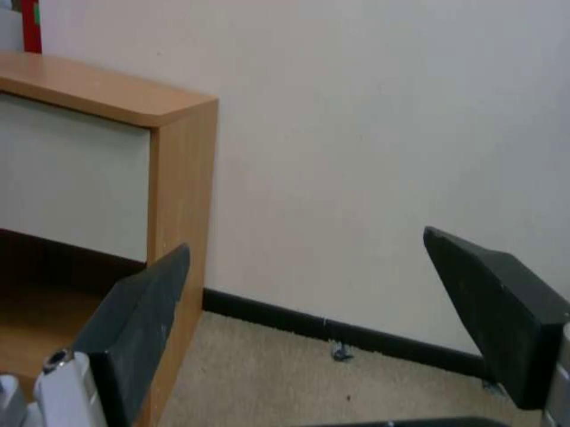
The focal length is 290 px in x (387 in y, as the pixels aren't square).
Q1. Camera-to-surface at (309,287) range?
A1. Depth: 832 mm.

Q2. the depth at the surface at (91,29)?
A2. The depth is 660 mm.

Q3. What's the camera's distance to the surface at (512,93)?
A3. Depth: 685 mm.

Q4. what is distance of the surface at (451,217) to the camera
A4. Estimated at 768 mm.

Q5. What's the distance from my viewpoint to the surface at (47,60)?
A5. Close to 591 mm.

